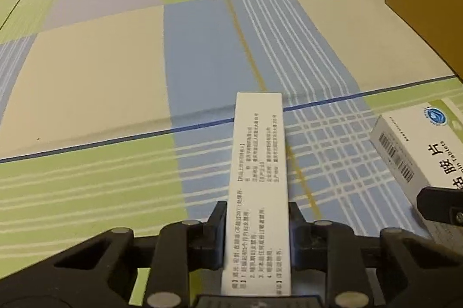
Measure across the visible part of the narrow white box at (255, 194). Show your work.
True span ≈ 2.5 cm
Edge pixels: (228, 194), (288, 194)
Apparent span = 288 - 228 = 60 px
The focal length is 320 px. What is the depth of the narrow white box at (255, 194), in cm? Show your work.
Depth = focal length * true span / apparent span = 320 * 2.5 / 60 = 13.3 cm
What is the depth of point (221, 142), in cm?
20.3
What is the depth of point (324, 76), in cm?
25.0
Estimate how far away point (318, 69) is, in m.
0.255
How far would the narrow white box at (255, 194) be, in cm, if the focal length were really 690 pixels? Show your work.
Depth = focal length * true span / apparent span = 690 * 2.5 / 60 = 28.8 cm
